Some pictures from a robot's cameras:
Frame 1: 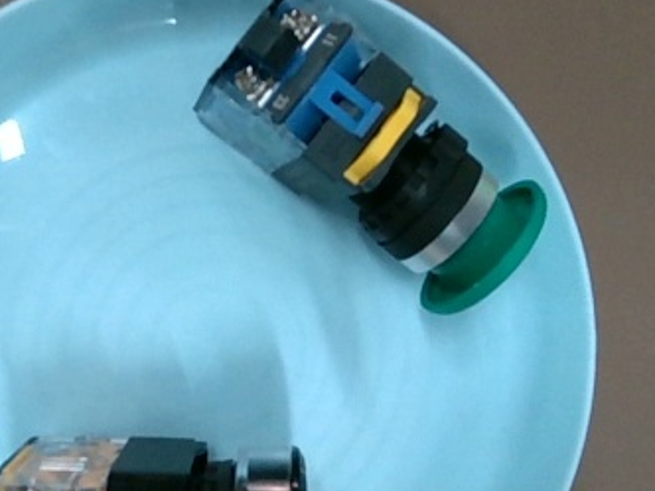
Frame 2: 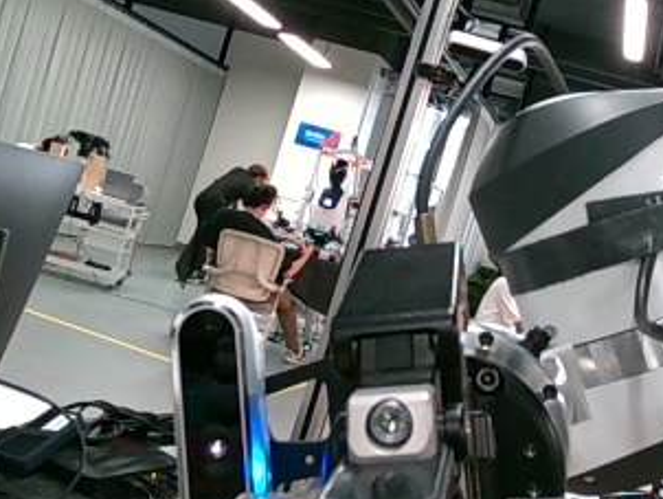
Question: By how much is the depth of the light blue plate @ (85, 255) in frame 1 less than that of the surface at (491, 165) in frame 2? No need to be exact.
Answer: 22 cm

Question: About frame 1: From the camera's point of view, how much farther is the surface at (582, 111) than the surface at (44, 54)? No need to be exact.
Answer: 4 cm

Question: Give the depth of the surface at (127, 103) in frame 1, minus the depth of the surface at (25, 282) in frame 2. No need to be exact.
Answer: -99 cm

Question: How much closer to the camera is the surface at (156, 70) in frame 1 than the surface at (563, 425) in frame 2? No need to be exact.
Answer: 3 cm

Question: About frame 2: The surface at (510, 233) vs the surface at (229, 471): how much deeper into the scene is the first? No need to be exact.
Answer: 20 cm

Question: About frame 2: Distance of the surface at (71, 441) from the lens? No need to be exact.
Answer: 117 cm

